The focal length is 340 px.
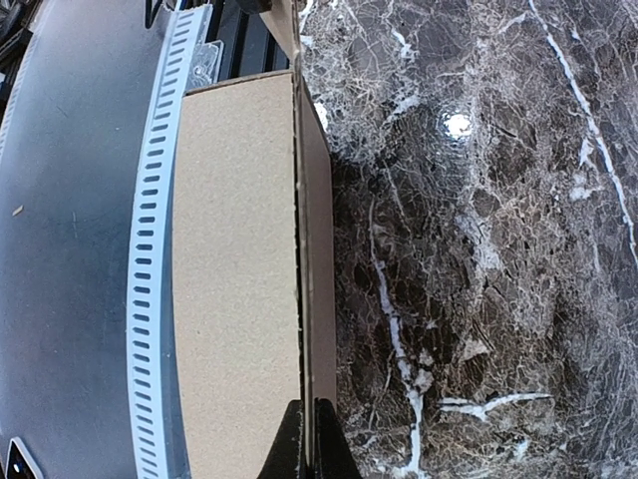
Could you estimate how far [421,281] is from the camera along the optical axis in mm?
189

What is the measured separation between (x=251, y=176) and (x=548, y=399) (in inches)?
8.19

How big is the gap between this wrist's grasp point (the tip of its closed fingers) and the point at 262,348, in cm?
2.7

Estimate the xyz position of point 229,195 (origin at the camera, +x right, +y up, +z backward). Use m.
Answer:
(-0.028, 0.016, -0.118)

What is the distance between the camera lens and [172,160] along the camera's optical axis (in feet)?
0.804

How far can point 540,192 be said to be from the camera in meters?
0.172

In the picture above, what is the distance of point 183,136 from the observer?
0.412 feet

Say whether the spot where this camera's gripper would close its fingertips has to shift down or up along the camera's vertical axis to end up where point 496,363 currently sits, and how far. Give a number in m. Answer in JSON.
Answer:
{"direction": "down", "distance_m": 0.020}

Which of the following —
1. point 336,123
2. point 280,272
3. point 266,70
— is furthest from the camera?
point 266,70

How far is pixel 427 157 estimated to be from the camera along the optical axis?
0.194 meters

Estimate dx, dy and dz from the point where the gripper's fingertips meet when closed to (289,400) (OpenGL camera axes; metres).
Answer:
(-0.007, -0.001, -0.011)

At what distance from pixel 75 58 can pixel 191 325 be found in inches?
16.23

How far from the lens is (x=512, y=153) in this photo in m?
0.178

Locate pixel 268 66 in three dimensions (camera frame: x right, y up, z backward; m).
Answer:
(-0.031, 0.130, -0.233)

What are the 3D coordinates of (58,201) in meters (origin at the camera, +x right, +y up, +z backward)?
(-0.263, 0.041, -0.289)

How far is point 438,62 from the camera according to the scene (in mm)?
196

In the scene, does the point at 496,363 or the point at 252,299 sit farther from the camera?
the point at 496,363

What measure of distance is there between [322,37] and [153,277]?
0.722 feet

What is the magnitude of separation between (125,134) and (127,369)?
8.01 inches

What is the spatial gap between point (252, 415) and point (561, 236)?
190mm

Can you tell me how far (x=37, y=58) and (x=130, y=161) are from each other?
36.0cm

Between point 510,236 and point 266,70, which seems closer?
point 510,236

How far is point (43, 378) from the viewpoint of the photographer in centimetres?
28.1

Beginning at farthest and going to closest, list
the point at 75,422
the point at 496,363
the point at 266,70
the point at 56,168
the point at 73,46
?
the point at 73,46 → the point at 56,168 → the point at 75,422 → the point at 266,70 → the point at 496,363

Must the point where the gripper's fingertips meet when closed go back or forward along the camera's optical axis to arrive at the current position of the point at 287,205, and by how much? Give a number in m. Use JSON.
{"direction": "forward", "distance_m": 0.018}

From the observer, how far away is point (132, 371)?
0.240 m

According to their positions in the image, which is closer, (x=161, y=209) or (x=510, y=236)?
(x=510, y=236)
